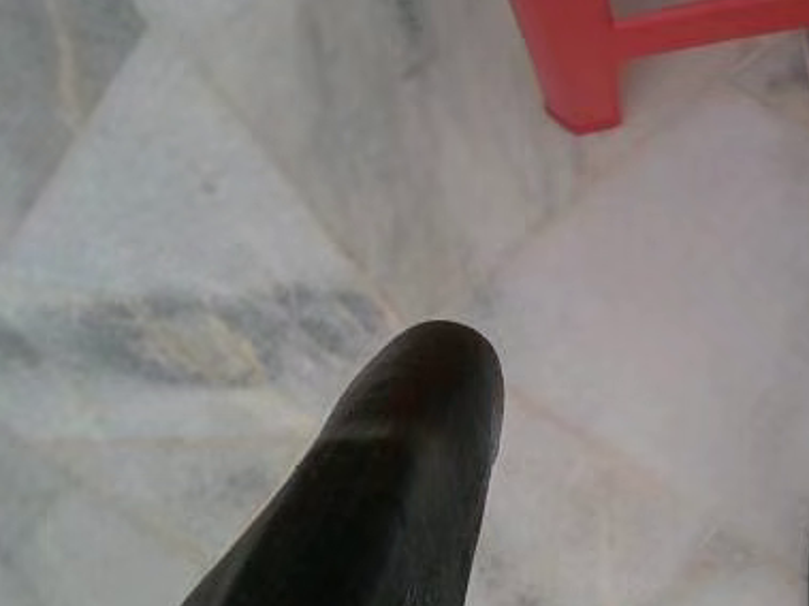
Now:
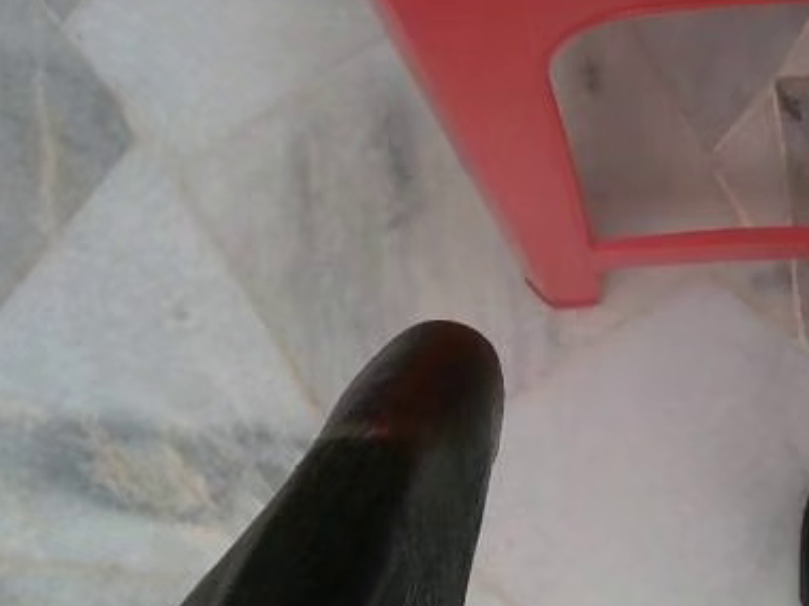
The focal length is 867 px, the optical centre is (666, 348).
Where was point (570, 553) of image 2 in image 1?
[617, 369]
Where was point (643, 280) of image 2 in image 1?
[661, 96]
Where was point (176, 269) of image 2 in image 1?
[200, 145]
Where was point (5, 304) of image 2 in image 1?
[38, 199]
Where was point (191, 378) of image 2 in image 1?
[226, 248]
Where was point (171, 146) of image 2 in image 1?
[183, 27]
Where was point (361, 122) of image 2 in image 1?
out of view
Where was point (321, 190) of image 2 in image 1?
[334, 50]
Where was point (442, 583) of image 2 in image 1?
on the gripper
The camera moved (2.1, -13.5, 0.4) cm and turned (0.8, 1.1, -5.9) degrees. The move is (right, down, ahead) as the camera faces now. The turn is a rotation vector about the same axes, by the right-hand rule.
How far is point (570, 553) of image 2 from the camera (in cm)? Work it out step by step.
Match in image 1: (617, 369)
Lens distortion: small
With the camera's turn undone = (617, 369) rotated by (-0.8, -1.1, 5.9) degrees = (598, 375)
Disparity in y = 375 - 553 = -178 px
Pixels from centre = 375 - 348 = 27 px
Depth = (focal length × move down - pixels from centre × move ahead) / disparity = (867 × (-13.5) - 27 × 0.4) / (-178) = (-11704.5 - 10.8) / (-178) = -11715.3 / (-178) = 65.8 cm
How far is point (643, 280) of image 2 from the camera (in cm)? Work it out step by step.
Match in image 1: (661, 96)
Lens distortion: small
With the camera's turn undone = (661, 96) rotated by (-0.8, -1.1, 5.9) degrees = (670, 109)
Disparity in y = 109 - 280 = -171 px
Pixels from centre = 109 - 348 = -239 px
Depth = (focal length × move down - pixels from centre × move ahead) / disparity = (867 × (-13.5) - (-239) × 0.4) / (-171) = (-11704.5 - (-95.6)) / (-171) = -11608.9 / (-171) = 67.9 cm
